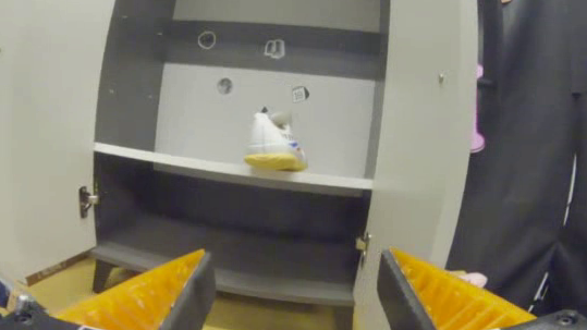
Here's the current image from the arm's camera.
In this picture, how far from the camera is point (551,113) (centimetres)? 93.7
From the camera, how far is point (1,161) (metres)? 0.300
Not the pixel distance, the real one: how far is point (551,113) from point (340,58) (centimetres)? 79.5
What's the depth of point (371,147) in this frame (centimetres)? 77.6
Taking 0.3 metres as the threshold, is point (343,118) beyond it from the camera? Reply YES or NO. YES
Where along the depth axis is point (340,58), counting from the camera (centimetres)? 77.4
